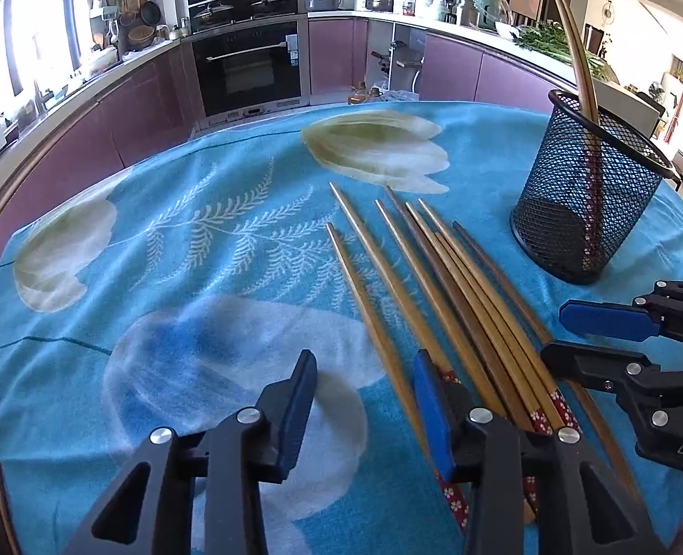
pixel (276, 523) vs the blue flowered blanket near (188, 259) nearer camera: pixel (276, 523)
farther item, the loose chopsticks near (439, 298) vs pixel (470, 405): the loose chopsticks near (439, 298)
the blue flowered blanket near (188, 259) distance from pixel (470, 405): 165 millimetres
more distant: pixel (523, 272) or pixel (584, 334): pixel (523, 272)
